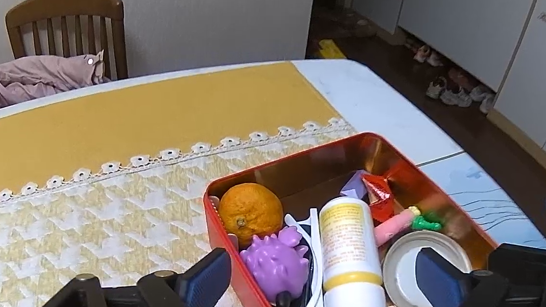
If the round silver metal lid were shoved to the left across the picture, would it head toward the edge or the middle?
the middle
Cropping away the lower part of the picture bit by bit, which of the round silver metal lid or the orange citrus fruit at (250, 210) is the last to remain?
the orange citrus fruit
